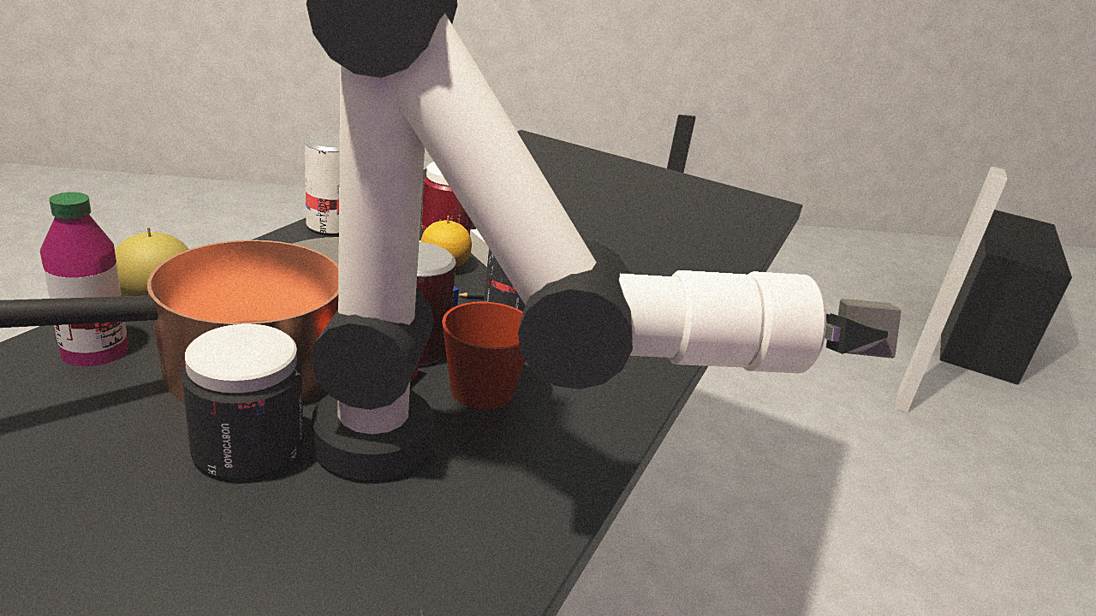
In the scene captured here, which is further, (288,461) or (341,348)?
(288,461)

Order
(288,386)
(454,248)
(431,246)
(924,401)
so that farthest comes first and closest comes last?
(924,401), (454,248), (431,246), (288,386)

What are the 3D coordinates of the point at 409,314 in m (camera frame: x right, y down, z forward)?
(-0.108, 0.005, 0.609)

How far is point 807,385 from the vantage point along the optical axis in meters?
2.585

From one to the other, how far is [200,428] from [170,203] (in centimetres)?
294.4

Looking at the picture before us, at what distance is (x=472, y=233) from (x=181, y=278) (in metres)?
0.391

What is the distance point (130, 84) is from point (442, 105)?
3.318 m

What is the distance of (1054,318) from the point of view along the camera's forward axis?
3.336 meters

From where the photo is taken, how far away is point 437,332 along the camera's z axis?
31.01 inches

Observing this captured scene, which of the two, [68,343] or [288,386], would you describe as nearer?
[288,386]

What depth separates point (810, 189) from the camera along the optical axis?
152.30 inches

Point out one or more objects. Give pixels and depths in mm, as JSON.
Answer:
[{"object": "can", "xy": [322, 183], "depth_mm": 1011}, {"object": "pot", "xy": [211, 295], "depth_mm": 793}]

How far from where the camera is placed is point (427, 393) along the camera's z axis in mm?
761

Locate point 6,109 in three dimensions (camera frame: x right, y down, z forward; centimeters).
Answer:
(-225.0, -82.3, 324.0)

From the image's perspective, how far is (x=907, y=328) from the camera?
3.067 meters

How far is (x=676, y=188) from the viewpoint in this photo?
4.642ft

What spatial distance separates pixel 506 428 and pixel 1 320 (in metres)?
0.415

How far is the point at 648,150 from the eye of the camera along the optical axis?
366.6 centimetres
